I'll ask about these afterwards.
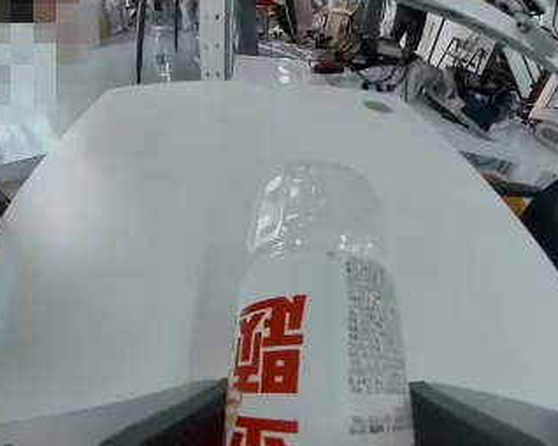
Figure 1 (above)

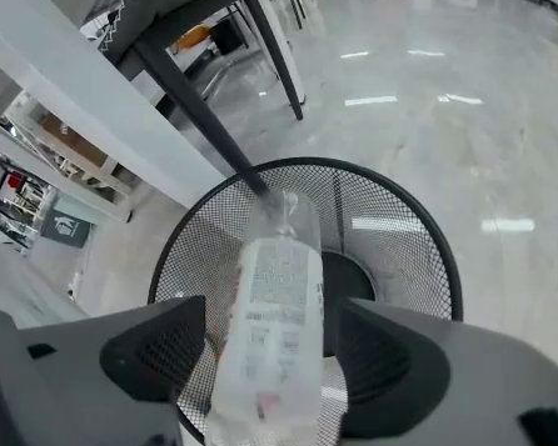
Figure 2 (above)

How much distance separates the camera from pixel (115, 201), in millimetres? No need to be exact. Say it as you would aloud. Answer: eight hundred fifty-five millimetres
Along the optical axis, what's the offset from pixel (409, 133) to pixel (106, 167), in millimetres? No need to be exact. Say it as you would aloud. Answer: two hundred sixty-nine millimetres
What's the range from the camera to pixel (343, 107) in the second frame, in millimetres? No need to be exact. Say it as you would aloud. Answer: five hundred thirty-two millimetres
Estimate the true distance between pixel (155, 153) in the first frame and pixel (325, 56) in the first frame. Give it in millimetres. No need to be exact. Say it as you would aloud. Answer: seven hundred forty-three millimetres
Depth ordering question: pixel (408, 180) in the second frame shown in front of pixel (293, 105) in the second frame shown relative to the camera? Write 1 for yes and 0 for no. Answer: 1
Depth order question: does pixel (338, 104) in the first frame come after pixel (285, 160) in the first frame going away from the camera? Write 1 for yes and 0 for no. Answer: 1
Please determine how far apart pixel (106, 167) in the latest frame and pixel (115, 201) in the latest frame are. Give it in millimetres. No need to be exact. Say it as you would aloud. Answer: two hundred thirty-seven millimetres
